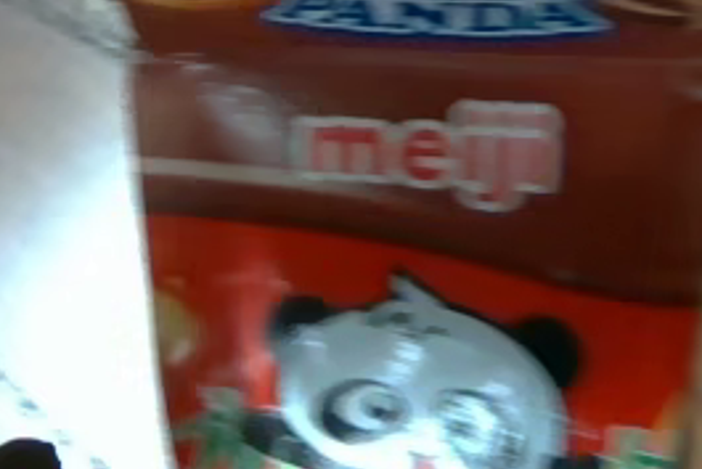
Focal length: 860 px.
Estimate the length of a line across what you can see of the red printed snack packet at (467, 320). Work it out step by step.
Actual size ≈ 5.5 cm
Opposite edges: (157, 320), (698, 320)
Apparent size = 698 - 157 = 541 px
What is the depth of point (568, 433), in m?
0.087
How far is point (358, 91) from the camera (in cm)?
7.8
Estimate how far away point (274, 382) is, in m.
0.089
